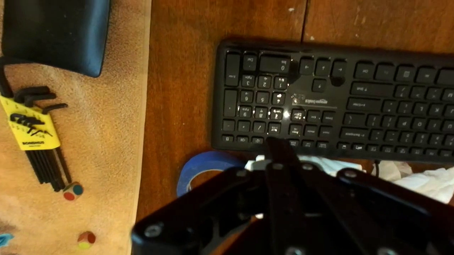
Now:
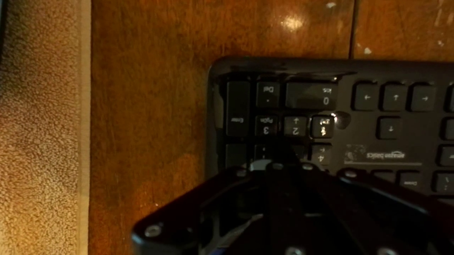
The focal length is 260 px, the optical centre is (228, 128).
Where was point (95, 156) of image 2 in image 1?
[150, 92]
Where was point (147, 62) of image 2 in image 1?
[181, 39]
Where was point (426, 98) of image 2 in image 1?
[341, 69]
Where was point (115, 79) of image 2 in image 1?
[163, 48]
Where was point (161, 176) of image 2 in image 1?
[187, 107]
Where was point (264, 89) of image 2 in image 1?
[248, 59]
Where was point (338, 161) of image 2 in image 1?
[289, 103]
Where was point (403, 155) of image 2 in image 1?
[326, 102]
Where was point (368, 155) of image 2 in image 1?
[306, 100]
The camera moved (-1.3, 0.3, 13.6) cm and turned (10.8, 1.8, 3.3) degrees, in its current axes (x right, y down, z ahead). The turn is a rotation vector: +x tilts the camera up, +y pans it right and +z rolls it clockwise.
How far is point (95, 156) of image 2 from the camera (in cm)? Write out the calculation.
In image 1: (150, 92)
Lens distortion: small
Without the rotation = (150, 92) rotated by (-10.8, -1.8, -3.3) degrees = (141, 146)
Shift in x = 141 - 95 = 46 px
Pixels from centre = 141 - 228 = -87 px
Depth = (focal length * move right - pixels from centre * move ahead) / shift = (260 * (-1.3) - (-87) * 13.6) / 46 = (-338 - (-1183.2)) / 46 = 845.2 / 46 = 18.4 cm
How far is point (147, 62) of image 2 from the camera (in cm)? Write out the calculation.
In image 1: (181, 39)
Lens distortion: small
Without the rotation = (181, 39) rotated by (-10.8, -1.8, -3.3) degrees = (171, 94)
Shift in y = 94 - 62 = 32 px
Pixels from centre = 94 - 128 = -34 px
Depth = (focal length * move down - pixels from centre * move ahead) / shift = (260 * 0.3 - (-34) * 13.6) / 32 = (78 - (-462.4)) / 32 = 540.4 / 32 = 16.9 cm
